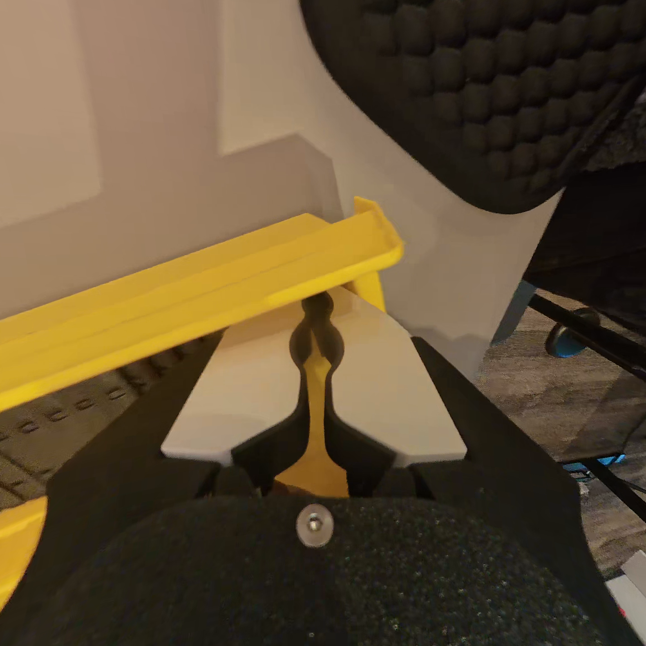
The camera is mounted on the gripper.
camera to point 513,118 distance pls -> 0.15m
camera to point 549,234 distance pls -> 0.24m
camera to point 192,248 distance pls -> 0.16m
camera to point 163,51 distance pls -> 0.12m
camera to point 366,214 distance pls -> 0.11m
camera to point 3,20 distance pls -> 0.10m
